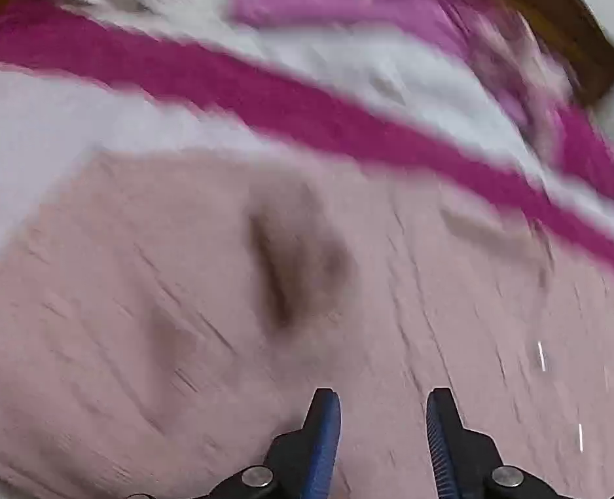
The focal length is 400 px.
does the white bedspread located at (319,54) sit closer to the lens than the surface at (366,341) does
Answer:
Nope
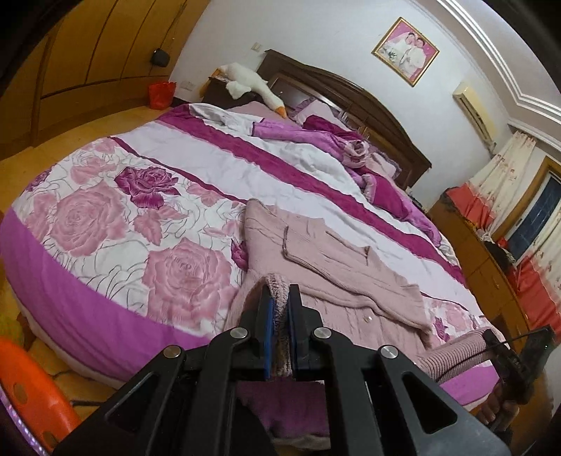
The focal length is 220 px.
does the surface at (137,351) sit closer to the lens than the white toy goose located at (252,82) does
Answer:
Yep
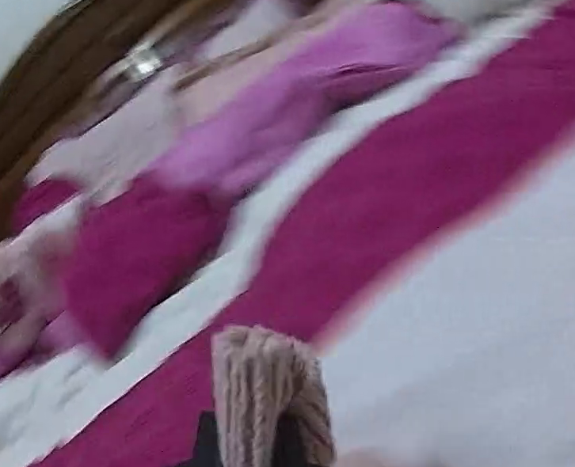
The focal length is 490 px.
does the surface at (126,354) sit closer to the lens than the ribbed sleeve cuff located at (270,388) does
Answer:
Nope
